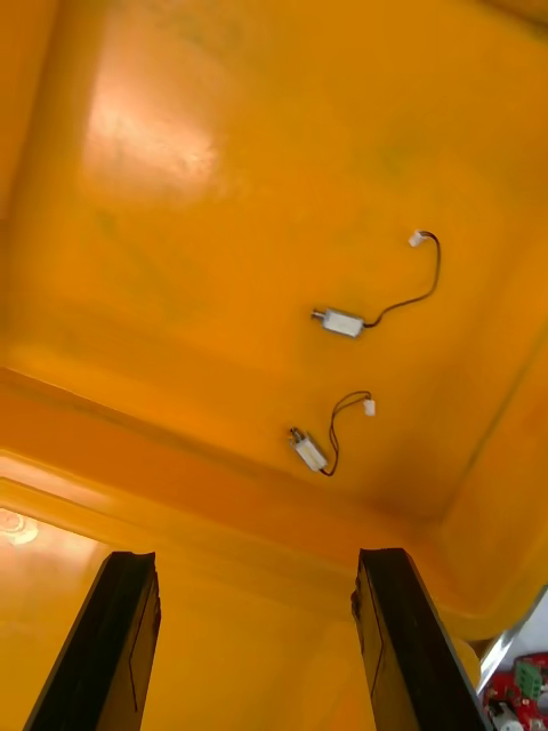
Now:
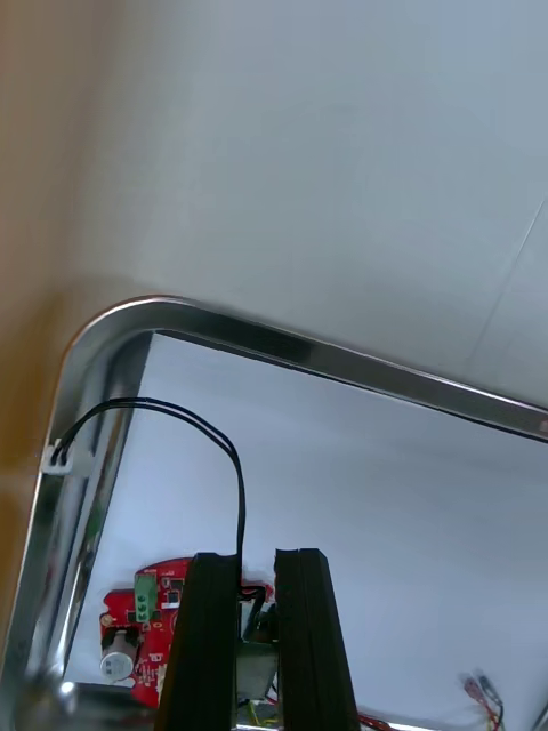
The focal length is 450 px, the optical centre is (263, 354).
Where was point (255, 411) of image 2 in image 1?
out of view
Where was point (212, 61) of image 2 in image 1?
out of view
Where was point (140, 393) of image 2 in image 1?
out of view
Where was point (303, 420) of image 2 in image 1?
out of view
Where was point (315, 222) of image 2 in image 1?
out of view
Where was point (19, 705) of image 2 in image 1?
out of view
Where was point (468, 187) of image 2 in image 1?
out of view
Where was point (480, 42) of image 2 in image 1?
out of view
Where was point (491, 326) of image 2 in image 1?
out of view
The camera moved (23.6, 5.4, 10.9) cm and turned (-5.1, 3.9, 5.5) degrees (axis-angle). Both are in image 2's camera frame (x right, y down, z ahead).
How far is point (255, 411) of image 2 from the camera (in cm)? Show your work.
In image 1: out of view, so can't triangulate
Depth ≈ 20.3 cm
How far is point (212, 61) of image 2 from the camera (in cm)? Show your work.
In image 1: out of view, so can't triangulate
Depth ≈ 16.2 cm
